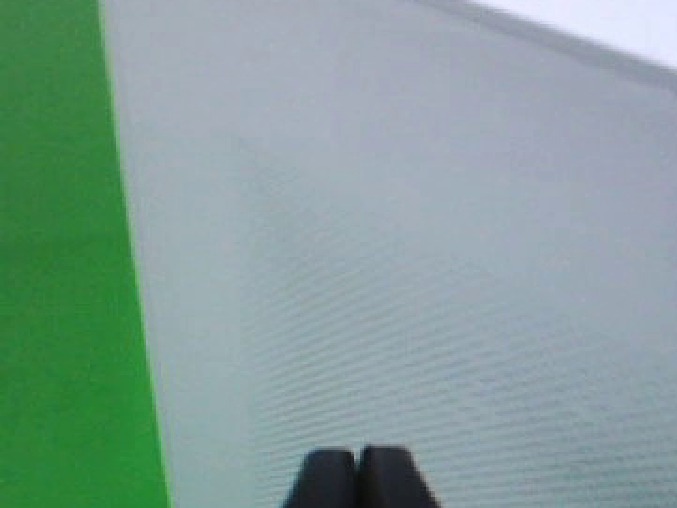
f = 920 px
I'd like the distance from the camera to the spot at x=235, y=437. Give it in metres.
Answer: 0.246 m
So is the spot at x=32, y=387 further from the camera than 1 m, would you say?
Answer: nope
For this image, determine the depth of the spot at x=122, y=458. Give it in metres.
Answer: 0.399 m
If I'm looking through this camera, how far away is the spot at x=135, y=478 in metres?
Answer: 0.389 m
